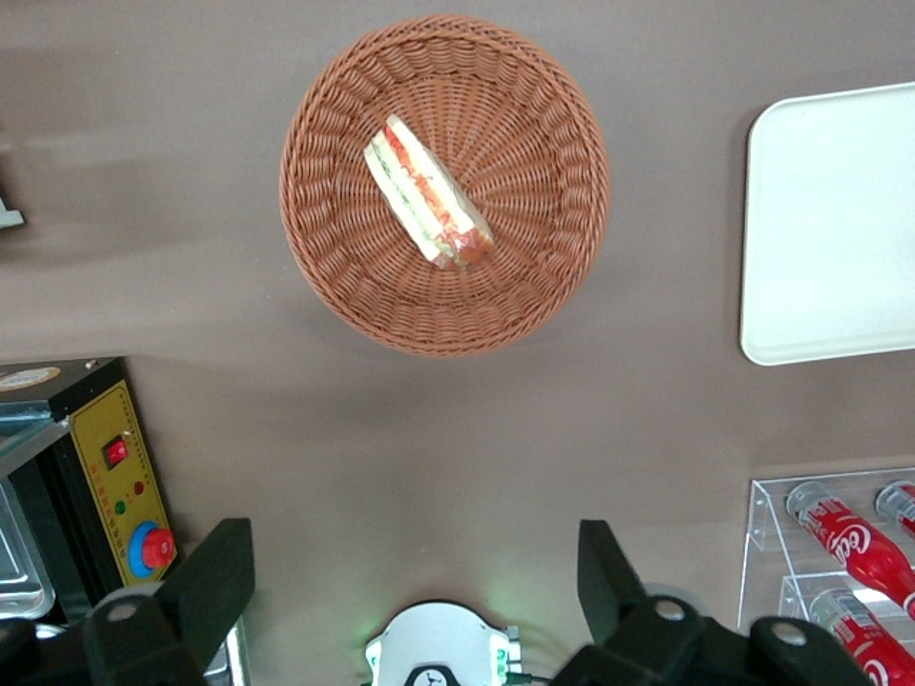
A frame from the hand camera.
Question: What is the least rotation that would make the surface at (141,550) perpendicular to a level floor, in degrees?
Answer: about 5 deg

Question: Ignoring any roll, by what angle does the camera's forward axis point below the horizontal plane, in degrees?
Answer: about 71 deg

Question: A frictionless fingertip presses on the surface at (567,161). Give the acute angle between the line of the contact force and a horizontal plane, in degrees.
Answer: about 28 deg

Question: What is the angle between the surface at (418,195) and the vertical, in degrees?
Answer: about 45 deg

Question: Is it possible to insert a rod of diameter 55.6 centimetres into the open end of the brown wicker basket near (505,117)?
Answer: no

